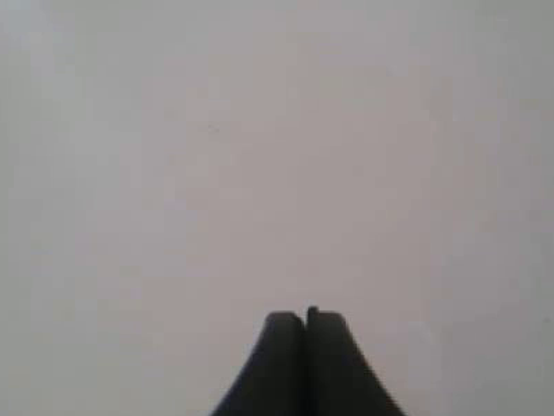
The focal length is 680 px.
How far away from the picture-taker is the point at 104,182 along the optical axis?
311mm

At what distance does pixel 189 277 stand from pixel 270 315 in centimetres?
4.9

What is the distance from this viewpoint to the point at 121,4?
407 millimetres

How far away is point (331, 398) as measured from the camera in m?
0.088

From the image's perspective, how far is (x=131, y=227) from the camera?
292 millimetres

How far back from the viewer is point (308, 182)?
11.57 inches

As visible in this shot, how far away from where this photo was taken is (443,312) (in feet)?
0.801

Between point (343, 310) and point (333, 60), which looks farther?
point (333, 60)

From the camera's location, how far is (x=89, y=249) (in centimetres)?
28.7

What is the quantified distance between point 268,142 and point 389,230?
0.248 feet

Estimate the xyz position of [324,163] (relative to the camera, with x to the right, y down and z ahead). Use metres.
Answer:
(0.021, -0.020, 0.301)

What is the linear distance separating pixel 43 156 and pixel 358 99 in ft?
0.501

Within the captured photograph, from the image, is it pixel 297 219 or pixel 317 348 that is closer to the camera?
pixel 317 348

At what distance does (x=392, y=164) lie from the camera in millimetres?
294

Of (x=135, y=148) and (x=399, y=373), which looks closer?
(x=399, y=373)

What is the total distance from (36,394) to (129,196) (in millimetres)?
92

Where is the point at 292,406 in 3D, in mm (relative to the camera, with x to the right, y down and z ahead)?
(2, 25, 87)

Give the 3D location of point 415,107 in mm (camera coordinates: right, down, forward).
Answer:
(65, -47, 316)

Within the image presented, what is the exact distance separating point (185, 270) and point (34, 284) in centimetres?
6.1

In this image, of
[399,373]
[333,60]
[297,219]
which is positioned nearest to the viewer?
[399,373]

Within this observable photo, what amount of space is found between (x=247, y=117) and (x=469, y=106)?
0.104 meters

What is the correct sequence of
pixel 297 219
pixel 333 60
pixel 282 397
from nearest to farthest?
pixel 282 397
pixel 297 219
pixel 333 60

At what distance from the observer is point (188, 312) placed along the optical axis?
260mm
